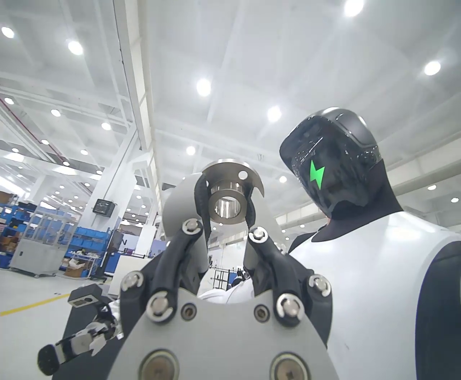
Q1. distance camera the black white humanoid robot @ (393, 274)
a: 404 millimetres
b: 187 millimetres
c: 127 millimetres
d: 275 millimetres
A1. b

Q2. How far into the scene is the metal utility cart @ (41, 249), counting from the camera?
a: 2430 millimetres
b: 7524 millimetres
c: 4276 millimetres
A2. c

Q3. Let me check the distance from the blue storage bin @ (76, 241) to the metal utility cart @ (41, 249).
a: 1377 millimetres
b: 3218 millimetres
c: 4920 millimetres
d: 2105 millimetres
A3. a

